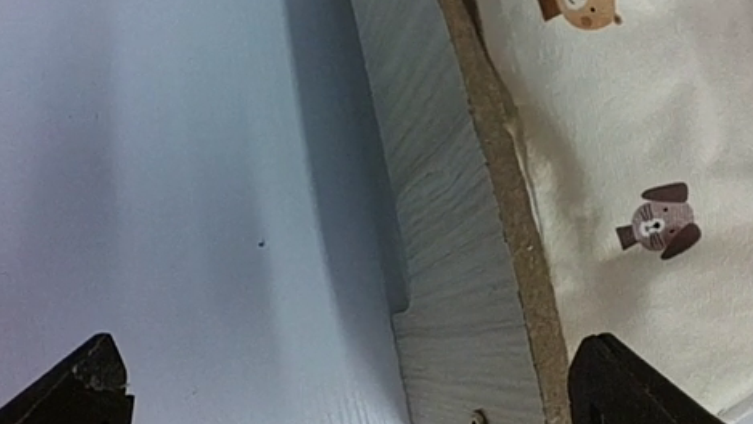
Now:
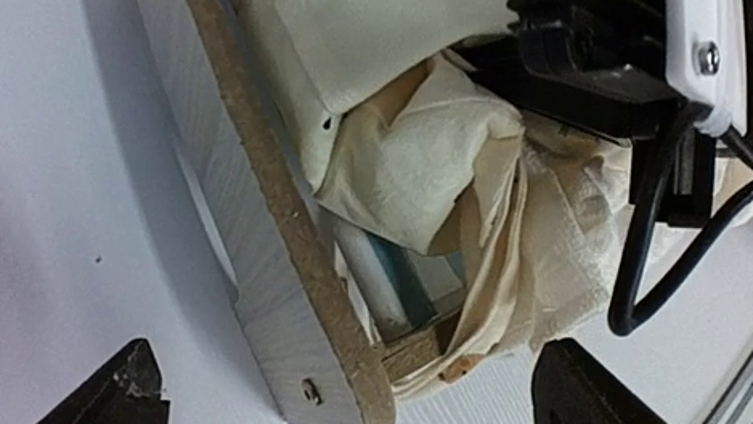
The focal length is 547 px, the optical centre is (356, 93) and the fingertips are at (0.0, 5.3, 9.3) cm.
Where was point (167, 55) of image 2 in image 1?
[386, 47]
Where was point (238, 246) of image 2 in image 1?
[433, 261]
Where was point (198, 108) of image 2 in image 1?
[423, 113]
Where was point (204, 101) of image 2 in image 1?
[437, 109]
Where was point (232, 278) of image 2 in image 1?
[407, 290]
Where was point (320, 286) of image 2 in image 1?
[541, 325]
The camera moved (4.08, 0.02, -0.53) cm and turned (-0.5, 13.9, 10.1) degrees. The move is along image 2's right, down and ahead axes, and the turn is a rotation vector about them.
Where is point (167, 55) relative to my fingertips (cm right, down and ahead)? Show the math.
In image 1: (386, 47)
Lens distortion: too large to triangulate
Depth by eye ~ 25.5 cm
Right of the camera ~ -9.2 cm
Down from the camera ~ -1.9 cm
From the fingertips = (right, down, depth) - fingertips = (-9.2, -1.9, 25.5) - (0.0, 5.3, 9.3) = (-9.2, -7.2, 16.2) cm
Between the fingers? no
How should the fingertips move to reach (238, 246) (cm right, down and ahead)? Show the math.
In image 1: (433, 261)
Lens distortion: too large to triangulate
Depth by eye ~ 22.9 cm
Right of the camera ~ -5.2 cm
Down from the camera ~ 6.7 cm
From the fingertips = (right, down, depth) - fingertips = (-5.2, 6.7, 22.9) - (0.0, 5.3, 9.3) = (-5.2, 1.4, 13.6) cm
Between the fingers? no
